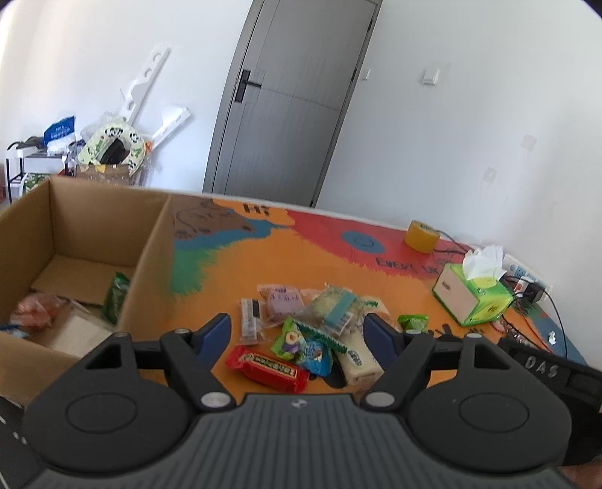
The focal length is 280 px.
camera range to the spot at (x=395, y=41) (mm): 1289
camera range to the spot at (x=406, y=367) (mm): 74
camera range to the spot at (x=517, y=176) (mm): 687
